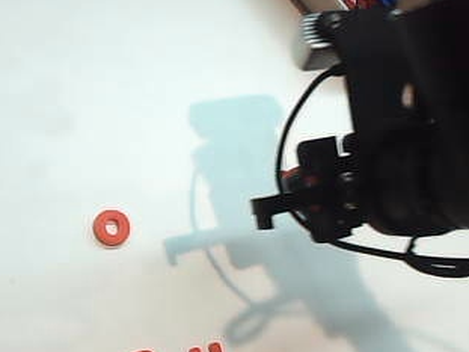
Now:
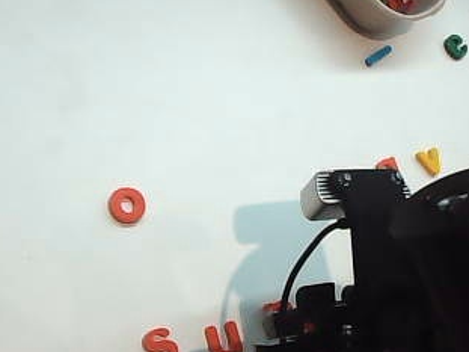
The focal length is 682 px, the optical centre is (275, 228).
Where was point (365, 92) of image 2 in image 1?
hidden
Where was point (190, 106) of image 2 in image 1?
[176, 129]
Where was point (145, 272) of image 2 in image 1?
[130, 294]
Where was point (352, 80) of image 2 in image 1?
[336, 103]
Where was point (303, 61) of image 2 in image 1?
[288, 84]
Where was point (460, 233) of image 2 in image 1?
moved
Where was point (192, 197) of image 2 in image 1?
[177, 218]
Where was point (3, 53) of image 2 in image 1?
out of view
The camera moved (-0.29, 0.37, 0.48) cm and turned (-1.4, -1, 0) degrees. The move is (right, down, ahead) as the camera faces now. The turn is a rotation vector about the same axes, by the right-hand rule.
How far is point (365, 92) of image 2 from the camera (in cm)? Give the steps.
Match in image 1: hidden, so can't triangulate
Estimated depth ≈ 59.1 cm
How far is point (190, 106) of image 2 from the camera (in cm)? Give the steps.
Match in image 1: (176, 129)
Lens distortion: small
Without the rotation = (176, 129) rotated by (1.4, 1, 0) degrees = (188, 112)
Parallax in y = 112 − 106 = 6 px, too small to triangulate
Estimated depth ≈ 51.1 cm
